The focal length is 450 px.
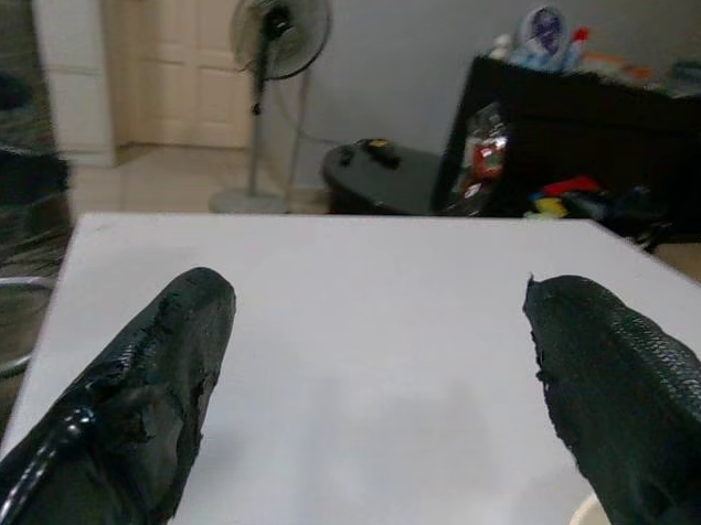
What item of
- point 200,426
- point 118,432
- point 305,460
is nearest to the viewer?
point 118,432

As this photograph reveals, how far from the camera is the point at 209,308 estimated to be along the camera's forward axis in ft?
0.272

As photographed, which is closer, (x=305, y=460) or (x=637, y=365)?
(x=637, y=365)

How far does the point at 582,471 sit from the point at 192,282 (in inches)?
3.17

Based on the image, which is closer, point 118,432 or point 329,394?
point 118,432

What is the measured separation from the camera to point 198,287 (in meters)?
0.084

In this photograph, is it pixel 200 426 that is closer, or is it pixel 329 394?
pixel 200 426

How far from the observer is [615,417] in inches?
2.81

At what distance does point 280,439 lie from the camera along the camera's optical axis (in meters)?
0.261

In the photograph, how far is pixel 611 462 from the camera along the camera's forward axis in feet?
0.241

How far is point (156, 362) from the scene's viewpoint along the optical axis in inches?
2.58

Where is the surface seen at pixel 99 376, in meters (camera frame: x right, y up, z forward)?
(-0.034, -0.016, 0.062)

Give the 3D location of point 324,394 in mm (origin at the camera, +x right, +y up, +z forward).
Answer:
(-17, -86, 295)

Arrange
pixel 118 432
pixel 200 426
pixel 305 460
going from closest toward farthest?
1. pixel 118 432
2. pixel 200 426
3. pixel 305 460

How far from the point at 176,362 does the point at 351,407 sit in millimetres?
236

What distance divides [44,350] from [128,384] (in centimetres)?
28.5

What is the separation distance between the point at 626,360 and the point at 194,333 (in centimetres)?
7.0

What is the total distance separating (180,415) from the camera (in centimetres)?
7.4

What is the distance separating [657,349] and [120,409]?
0.077 m

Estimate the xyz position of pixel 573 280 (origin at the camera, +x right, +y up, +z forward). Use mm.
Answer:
(43, -4, 87)

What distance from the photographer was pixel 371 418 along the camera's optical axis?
287mm

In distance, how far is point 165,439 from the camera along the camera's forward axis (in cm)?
7.0

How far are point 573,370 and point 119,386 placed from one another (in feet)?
0.246
